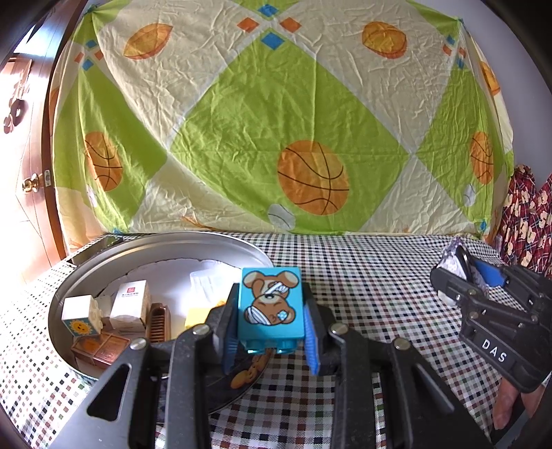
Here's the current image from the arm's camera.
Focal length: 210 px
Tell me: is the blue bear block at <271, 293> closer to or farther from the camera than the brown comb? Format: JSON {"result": "closer"}
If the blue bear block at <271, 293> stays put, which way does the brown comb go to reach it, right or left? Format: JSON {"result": "right"}
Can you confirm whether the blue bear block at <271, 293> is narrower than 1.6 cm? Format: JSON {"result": false}
